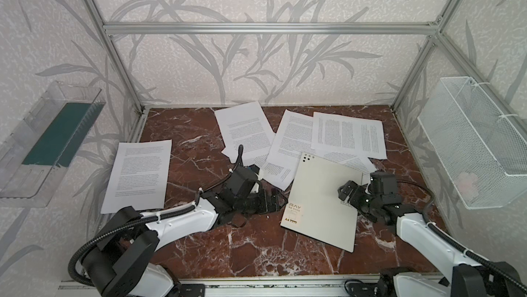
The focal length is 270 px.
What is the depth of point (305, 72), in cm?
115.4
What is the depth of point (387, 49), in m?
1.065
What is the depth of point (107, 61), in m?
1.024
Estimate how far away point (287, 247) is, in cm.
84.8
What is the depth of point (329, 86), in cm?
120.6
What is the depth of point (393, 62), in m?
1.111
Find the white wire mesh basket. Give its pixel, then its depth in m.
(480, 163), 0.800 m
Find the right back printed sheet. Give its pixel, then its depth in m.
(364, 137), 1.138 m
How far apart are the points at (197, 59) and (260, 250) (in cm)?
74.8
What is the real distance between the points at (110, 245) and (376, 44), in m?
1.070
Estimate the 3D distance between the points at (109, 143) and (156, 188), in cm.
27.3
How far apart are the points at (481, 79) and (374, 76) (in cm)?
40.6
